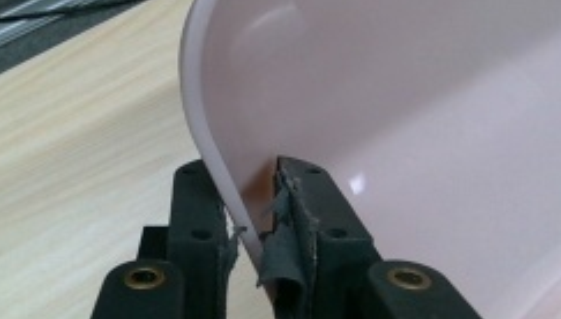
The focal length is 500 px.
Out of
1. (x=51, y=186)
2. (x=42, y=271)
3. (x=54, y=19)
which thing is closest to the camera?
(x=42, y=271)

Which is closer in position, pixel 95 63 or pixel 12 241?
pixel 12 241

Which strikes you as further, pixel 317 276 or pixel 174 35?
pixel 174 35

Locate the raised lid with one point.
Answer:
(453, 72)

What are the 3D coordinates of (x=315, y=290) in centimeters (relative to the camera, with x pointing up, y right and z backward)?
(-2.1, 0.5, -8.1)

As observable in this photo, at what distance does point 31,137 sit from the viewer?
30.4 cm

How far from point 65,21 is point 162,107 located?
90.8 cm

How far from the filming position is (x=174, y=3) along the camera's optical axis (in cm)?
35.1

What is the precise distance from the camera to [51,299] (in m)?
0.268

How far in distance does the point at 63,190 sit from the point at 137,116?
0.066 meters

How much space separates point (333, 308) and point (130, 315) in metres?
0.034

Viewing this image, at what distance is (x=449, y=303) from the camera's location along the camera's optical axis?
7.0 cm

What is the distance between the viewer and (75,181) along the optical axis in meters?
0.295

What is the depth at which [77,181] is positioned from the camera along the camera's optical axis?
0.295 metres

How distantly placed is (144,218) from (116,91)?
3.56 inches

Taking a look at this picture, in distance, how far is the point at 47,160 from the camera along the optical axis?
29.9 centimetres

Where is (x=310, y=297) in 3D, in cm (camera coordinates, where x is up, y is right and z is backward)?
(-2.2, 0.5, -8.2)

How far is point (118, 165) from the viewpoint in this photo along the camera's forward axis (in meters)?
0.301
